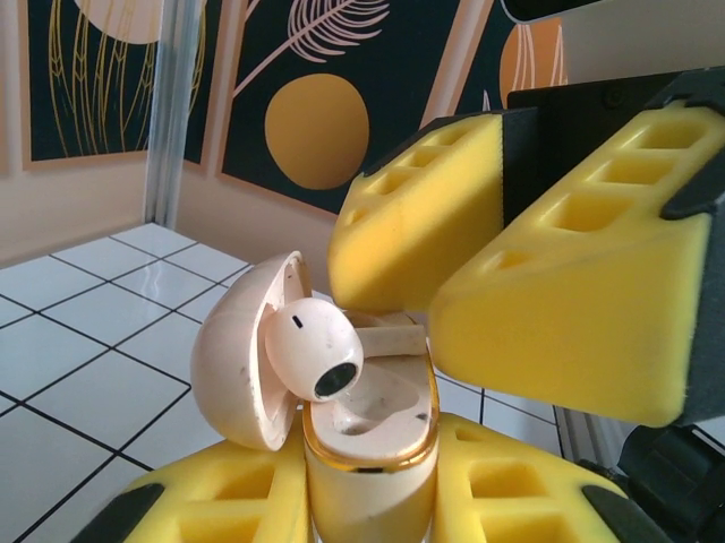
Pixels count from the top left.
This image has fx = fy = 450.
Of the spot at pixel (636, 86) and the charging case seen at (368, 458), which has the smaller depth?
charging case seen at (368, 458)
Is the spot at pixel (583, 284) further away from the camera than the spot at pixel (119, 80)? Write 1 for yes and 0 for no.
0
Is the spot at pixel (659, 494) at a shallower depth than the spot at pixel (493, 149)? Write 1 for yes and 0 for no.
0
Which one is farther, camera-wise: the spot at pixel (366, 66) or the spot at pixel (690, 18)?
spot at pixel (366, 66)
Estimate, in the real 3D scene, the distance from the charging case seen at (368, 458) to the spot at pixel (583, 284). In millimeters, please.
38
What is the direct line distance between the spot at pixel (659, 494) and the spot at pixel (493, 149)? In millimeters, please.
374
what's the real distance the spot at pixel (366, 66) to the spot at pixel (636, 86)
In millimeters, please.
611
